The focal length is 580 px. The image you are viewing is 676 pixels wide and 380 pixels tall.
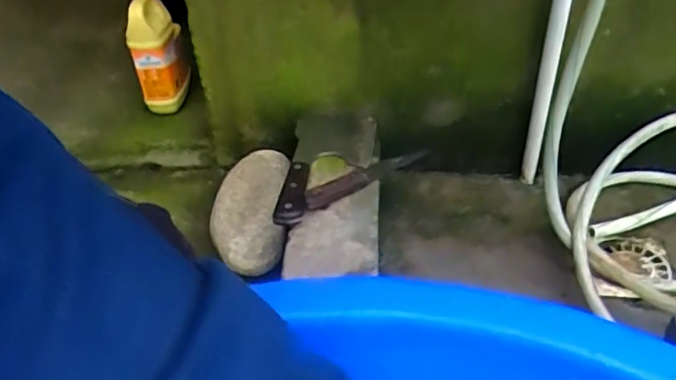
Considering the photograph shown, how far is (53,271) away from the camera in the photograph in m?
0.173

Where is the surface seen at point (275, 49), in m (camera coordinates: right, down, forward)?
(-0.101, -0.225, 0.928)

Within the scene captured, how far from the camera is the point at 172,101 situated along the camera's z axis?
109.6 centimetres

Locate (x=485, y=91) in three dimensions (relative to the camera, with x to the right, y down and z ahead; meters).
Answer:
(0.234, -0.156, 0.931)

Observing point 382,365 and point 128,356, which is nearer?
point 128,356

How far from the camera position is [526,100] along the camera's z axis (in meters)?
0.981

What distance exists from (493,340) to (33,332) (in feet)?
0.594

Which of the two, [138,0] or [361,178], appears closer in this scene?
[361,178]

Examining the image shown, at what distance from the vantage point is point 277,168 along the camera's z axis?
988 mm

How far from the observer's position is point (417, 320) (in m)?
0.256

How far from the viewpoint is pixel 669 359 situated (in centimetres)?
23.6

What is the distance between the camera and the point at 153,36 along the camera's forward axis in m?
1.028

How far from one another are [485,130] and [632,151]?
0.787 ft

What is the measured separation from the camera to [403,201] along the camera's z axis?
41.85 inches

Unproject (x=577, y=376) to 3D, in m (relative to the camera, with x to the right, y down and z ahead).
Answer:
(0.103, 0.080, 0.251)

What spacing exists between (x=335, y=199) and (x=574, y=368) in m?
0.574

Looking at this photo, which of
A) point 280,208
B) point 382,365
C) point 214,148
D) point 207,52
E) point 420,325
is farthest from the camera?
point 214,148

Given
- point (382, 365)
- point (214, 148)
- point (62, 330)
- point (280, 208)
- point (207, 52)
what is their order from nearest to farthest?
point (62, 330)
point (382, 365)
point (280, 208)
point (207, 52)
point (214, 148)

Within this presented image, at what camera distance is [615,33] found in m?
0.899

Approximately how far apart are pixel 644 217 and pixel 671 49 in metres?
0.267

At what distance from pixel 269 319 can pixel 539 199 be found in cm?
91.1

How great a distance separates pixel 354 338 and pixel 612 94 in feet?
2.900

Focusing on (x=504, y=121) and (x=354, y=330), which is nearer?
(x=354, y=330)
